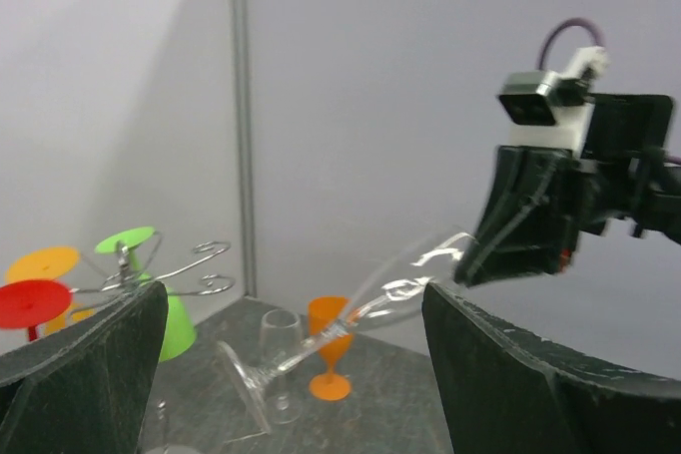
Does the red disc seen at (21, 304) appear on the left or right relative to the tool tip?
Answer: Left.
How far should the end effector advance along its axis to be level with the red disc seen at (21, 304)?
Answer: Roughly 0.121 meters.
